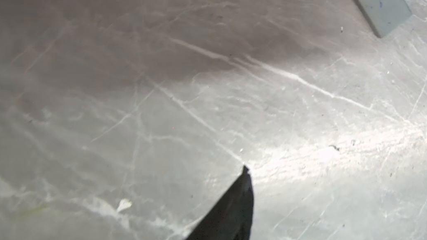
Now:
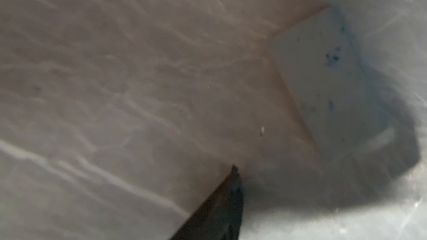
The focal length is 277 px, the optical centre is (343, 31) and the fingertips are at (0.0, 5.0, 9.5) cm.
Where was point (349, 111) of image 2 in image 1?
[390, 6]
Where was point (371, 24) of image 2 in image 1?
out of view
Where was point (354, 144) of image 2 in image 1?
[395, 26]
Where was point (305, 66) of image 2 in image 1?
out of view
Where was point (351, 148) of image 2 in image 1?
[393, 29]
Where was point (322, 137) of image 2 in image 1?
[378, 21]
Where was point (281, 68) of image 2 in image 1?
out of view
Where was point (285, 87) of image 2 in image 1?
out of view
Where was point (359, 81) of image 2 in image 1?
out of view
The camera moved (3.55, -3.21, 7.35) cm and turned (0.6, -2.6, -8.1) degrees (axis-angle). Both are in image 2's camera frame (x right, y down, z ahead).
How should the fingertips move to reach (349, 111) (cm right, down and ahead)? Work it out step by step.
Same point in image 1: (390, 6)
Lens distortion: small, but non-square pixels can throw off triangulation
Depth by eye ≈ 9.2 cm
Right of the camera ≈ 0.2 cm
Down from the camera ≈ 2.5 cm
From the fingertips = (right, down, depth) - fingertips = (0.2, 2.5, 9.2) - (0.0, 5.0, 9.5) = (0.2, -2.5, -0.3) cm
Would the fingertips close on that exact spot? no
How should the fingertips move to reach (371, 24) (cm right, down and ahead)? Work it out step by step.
Same point in image 1: out of view, so can't triangulate
Depth by eye ≈ 10.0 cm
Right of the camera = (x - centre x) · depth / focal length = (371 - 343) · 10.0 / 277 = 1.0 cm
Down from the camera = (y - centre y) · depth / focal length = (24 - 31) · 10.0 / 277 = -0.3 cm
From the fingertips = (right, down, depth) - fingertips = (1.0, -0.3, 10.0) - (0.0, 5.0, 9.5) = (1.0, -5.3, 0.5) cm
Would the fingertips close on that exact spot? no
